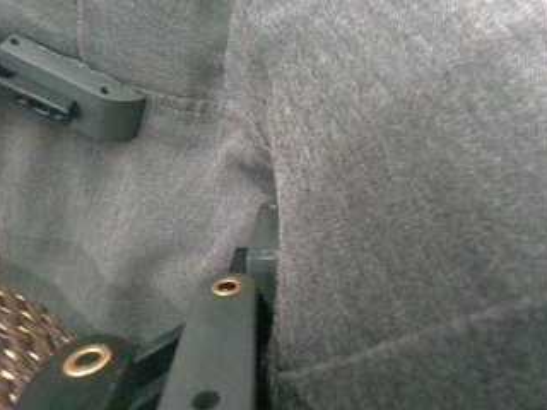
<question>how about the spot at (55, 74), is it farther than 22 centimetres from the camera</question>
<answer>no</answer>
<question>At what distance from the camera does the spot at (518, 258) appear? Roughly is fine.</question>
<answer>5 centimetres</answer>
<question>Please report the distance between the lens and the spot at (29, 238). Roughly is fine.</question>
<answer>17 centimetres</answer>
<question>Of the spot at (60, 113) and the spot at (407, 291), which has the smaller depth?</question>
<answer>the spot at (407, 291)</answer>
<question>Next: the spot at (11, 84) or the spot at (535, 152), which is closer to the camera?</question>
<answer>the spot at (535, 152)</answer>
